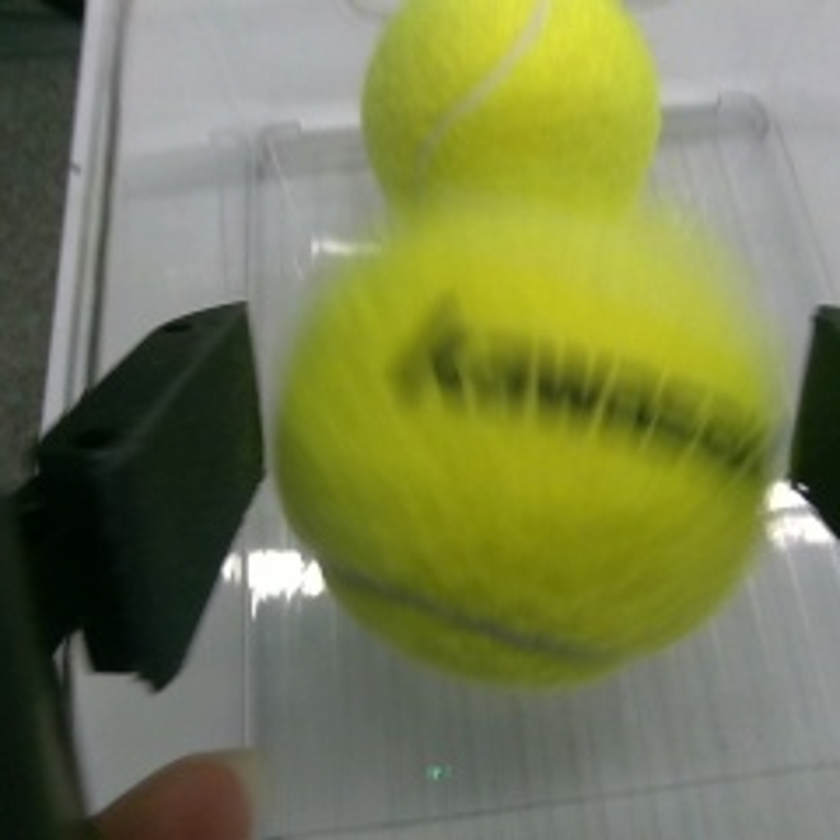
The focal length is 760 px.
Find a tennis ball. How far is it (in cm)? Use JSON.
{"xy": [512, 85], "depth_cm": 13.9}
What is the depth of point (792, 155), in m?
0.217
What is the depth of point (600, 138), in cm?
14.9
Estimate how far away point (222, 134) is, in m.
0.219
